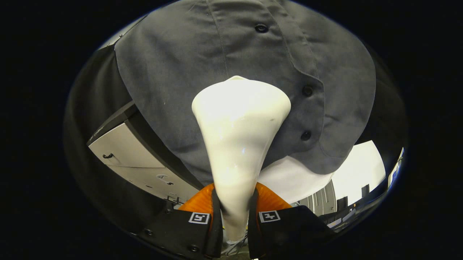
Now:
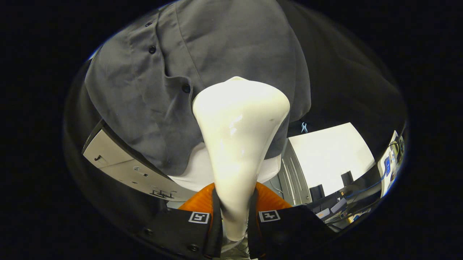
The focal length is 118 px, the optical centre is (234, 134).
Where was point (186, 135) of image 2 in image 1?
[282, 147]
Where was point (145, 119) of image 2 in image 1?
hidden
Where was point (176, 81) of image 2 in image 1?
[305, 78]
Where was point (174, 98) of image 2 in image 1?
[294, 97]
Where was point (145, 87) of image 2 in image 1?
[251, 67]
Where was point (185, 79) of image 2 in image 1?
[314, 80]
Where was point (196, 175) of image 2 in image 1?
hidden
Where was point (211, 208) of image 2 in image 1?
on the gripper
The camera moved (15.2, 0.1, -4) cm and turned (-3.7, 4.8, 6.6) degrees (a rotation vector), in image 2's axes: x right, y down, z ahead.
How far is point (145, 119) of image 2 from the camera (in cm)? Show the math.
Same point in image 1: hidden, so can't triangulate
Estimated depth ≈ 18.3 cm
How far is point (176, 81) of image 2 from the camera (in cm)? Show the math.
Same point in image 1: (305, 78)
Lens distortion: too large to triangulate
Estimated depth ≈ 14.6 cm
